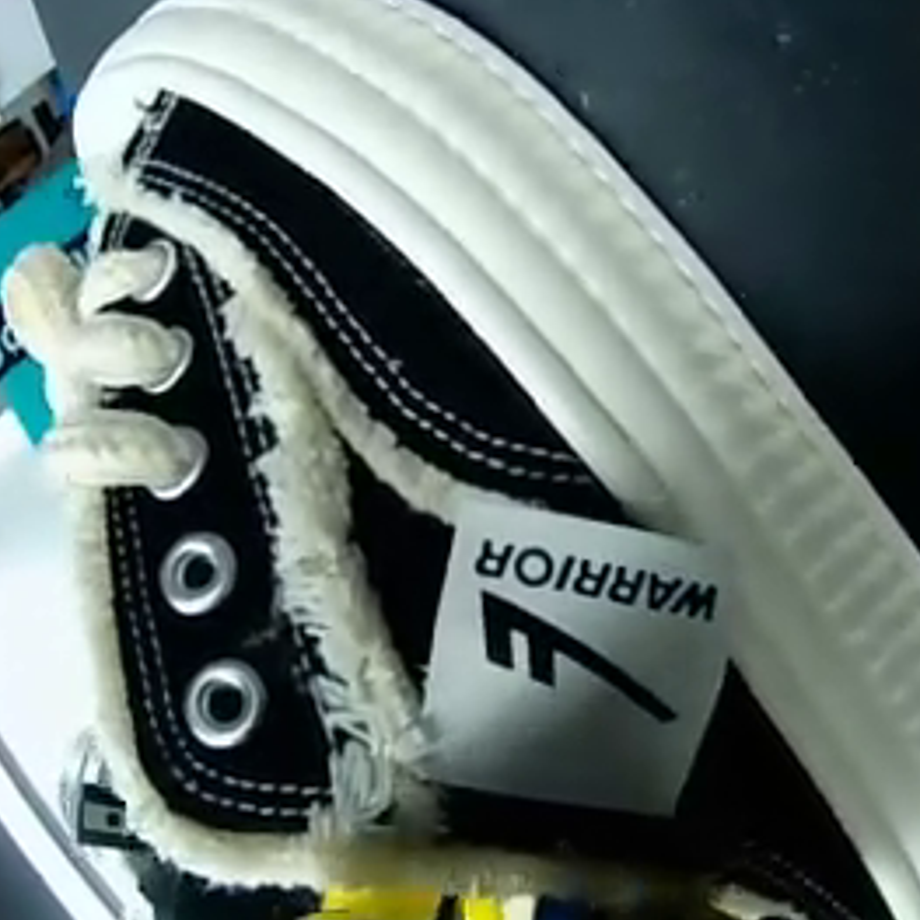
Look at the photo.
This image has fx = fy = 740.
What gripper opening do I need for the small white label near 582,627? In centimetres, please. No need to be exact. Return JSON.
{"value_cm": 4}
